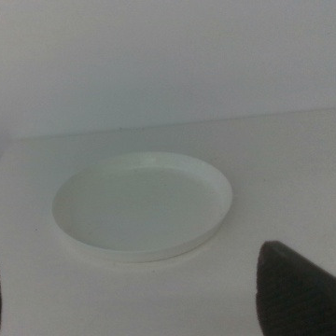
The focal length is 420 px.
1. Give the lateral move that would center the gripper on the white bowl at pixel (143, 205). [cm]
Right by 2.7 cm.
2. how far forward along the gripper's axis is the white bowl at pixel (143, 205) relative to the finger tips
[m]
About 0.304 m.
